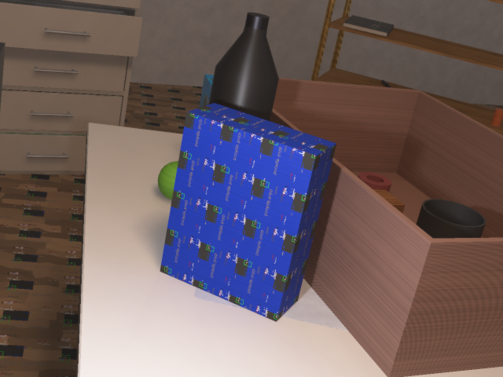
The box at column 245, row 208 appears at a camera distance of eighty-nine centimetres.
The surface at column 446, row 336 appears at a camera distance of eighty-six centimetres.
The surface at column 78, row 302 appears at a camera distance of two hundred four centimetres.
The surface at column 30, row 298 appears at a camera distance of two hundred two centimetres.
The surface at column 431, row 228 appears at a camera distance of one hundred four centimetres.
